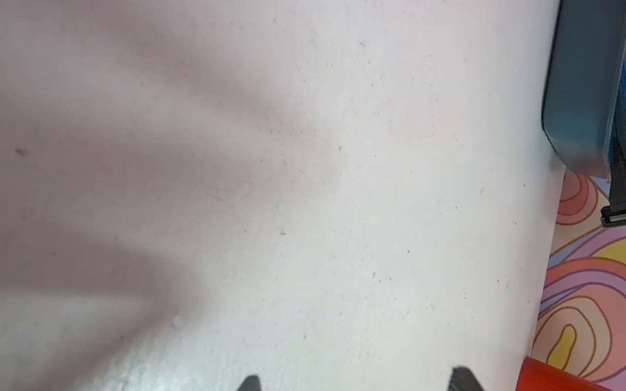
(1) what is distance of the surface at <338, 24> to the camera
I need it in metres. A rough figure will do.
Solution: 0.14 m
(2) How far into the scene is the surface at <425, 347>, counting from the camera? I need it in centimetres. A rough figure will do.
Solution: 25 cm
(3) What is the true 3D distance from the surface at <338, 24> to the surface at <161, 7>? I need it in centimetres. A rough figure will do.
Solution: 7 cm
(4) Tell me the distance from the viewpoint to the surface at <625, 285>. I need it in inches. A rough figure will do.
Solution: 25 in
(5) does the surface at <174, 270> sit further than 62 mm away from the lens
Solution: yep
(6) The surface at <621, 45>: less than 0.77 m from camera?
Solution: yep
